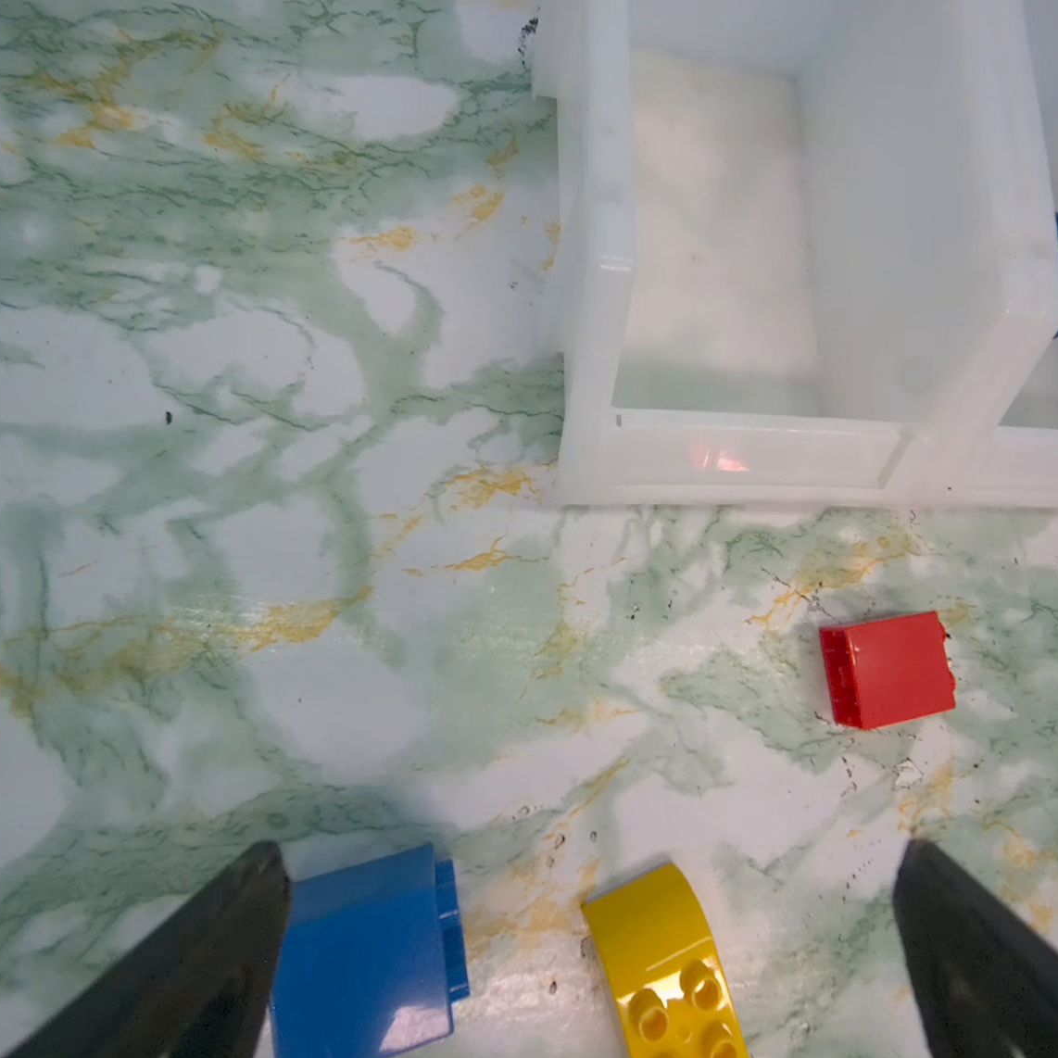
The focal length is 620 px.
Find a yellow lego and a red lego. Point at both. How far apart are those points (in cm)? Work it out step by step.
Yellow lego: at (670, 982), depth ≈ 17.4 cm
Red lego: at (887, 668), depth ≈ 21.1 cm
Offset across the image ≈ 10.8 cm
Depth offset = 21.1 − 17.4 = 3.7 cm
Straight-line distance = √(offset across the image² + depth offset²) = √(10.8² + 3.7²) = 11.4 cm
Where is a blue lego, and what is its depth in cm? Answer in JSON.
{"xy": [367, 963], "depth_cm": 14.6}
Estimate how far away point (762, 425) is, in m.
0.178
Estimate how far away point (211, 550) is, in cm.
18.0
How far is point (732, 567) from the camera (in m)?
0.220
